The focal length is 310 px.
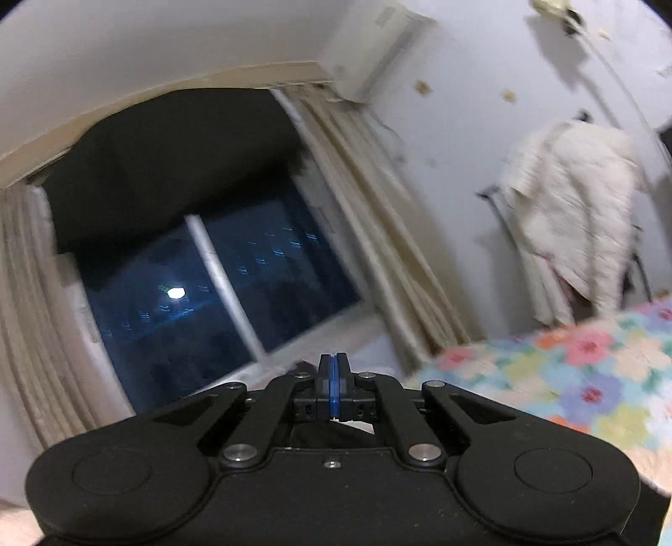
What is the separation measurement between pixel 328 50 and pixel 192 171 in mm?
1369

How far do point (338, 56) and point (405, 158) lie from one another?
87.9 cm

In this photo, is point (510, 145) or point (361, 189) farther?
point (361, 189)

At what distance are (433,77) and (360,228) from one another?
3.171 ft

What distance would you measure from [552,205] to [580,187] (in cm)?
14.1

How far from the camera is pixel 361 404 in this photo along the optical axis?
0.301 ft

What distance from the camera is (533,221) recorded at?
94.5 centimetres

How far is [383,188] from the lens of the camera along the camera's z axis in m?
1.757

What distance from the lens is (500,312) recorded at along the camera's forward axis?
160.1cm

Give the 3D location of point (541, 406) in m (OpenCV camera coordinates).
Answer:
(0.475, 0.257, 0.543)

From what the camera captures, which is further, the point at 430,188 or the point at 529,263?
the point at 430,188

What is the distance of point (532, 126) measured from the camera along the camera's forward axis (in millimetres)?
1055

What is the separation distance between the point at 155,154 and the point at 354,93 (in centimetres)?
128.9

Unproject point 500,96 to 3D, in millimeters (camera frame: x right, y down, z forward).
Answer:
(820, -934, 1102)

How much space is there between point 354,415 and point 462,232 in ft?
5.781

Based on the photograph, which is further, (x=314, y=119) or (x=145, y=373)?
(x=314, y=119)

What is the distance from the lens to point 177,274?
1.301 metres

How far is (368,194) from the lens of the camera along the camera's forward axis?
1716 mm

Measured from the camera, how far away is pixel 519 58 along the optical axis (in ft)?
2.999

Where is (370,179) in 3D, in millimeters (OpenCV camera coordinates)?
(241, -650, 1719)

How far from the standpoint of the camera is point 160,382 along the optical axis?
1.164m
